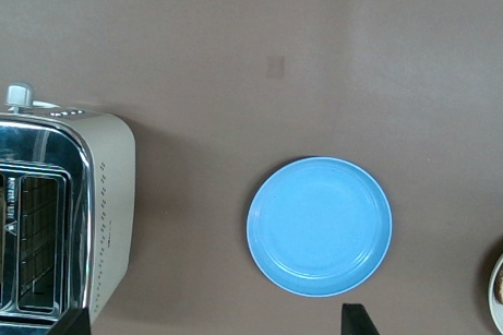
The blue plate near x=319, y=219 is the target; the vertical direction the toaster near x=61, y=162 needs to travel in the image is down.
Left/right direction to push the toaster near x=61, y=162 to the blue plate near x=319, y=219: right.
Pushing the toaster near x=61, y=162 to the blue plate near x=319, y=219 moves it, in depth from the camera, farther
